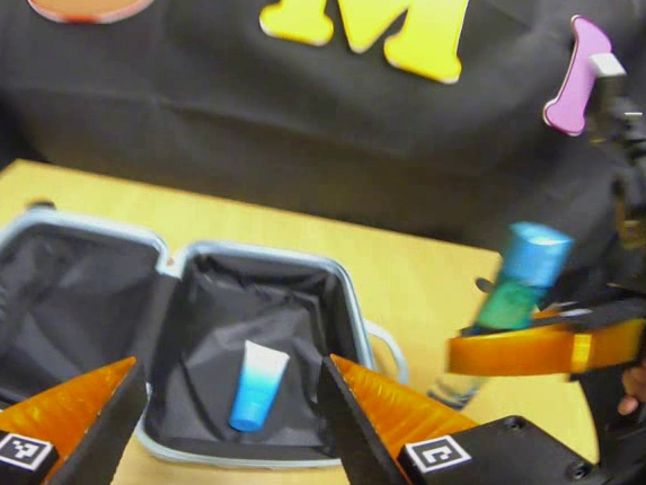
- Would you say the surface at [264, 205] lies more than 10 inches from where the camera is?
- Yes
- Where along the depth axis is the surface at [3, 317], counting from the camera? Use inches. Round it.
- 10 inches
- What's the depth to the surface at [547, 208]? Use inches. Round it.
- 30 inches
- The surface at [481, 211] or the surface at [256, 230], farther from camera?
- The surface at [481, 211]
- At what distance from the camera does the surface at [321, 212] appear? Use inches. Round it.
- 27 inches
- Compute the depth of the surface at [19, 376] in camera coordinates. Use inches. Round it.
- 8 inches
